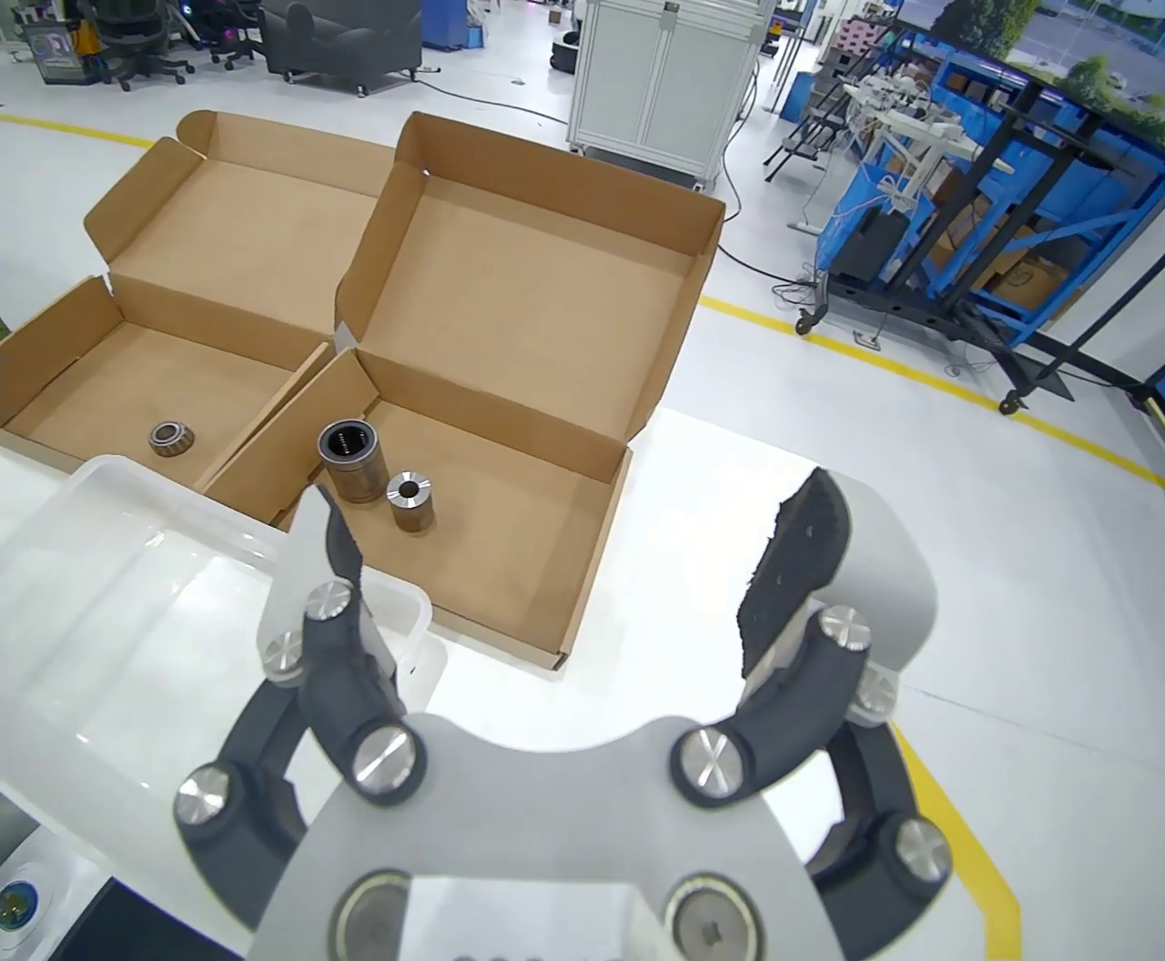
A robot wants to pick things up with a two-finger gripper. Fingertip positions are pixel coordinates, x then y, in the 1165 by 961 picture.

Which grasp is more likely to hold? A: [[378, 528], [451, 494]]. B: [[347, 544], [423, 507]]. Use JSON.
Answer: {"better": "A", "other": "finger_hits_object"}

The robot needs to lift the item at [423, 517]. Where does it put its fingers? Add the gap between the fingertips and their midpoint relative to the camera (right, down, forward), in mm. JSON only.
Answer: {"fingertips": [[382, 516], [444, 497]], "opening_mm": 58, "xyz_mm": [-150, 43, 412]}

